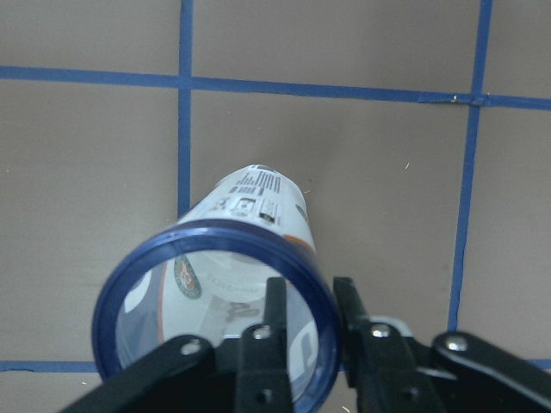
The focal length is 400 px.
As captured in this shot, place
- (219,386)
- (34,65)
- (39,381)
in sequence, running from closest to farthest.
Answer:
1. (219,386)
2. (34,65)
3. (39,381)

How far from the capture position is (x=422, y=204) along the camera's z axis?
34.8 cm

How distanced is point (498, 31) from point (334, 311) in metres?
0.31

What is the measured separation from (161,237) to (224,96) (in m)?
0.21

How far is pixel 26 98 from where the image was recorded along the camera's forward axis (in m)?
0.31

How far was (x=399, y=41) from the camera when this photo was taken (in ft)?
1.08

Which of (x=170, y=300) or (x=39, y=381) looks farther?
(x=39, y=381)

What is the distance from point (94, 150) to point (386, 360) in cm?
29.3

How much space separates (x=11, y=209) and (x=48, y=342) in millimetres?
114

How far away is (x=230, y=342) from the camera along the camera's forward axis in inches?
4.67

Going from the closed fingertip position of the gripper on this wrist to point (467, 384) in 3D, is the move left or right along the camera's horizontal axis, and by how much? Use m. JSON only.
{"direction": "right", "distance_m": 0.033}

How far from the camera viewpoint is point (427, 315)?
361mm

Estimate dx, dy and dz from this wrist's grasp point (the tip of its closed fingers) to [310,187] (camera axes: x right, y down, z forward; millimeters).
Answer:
(12, -53, 179)

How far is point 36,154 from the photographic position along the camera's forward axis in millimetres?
316

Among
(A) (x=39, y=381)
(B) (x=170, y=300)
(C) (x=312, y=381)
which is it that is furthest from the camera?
(A) (x=39, y=381)

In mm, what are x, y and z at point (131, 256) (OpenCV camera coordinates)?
(-54, 19, 143)

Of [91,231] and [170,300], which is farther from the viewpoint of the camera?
[91,231]

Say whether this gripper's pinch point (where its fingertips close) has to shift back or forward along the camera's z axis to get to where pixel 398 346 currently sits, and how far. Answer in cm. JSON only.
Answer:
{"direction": "back", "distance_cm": 5.3}

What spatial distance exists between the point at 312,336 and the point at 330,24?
0.26 m

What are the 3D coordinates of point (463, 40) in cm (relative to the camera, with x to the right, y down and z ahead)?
(15.1, -13.7, 33.5)

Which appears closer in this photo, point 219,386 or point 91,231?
point 219,386

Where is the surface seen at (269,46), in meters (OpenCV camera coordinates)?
(-0.010, -0.126, 0.321)

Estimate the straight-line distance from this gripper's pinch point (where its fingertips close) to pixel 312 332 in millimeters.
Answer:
12

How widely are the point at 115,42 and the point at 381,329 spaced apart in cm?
29.9

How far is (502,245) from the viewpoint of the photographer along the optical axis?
359mm

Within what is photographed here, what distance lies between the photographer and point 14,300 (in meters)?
0.33

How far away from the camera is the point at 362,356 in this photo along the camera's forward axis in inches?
4.16
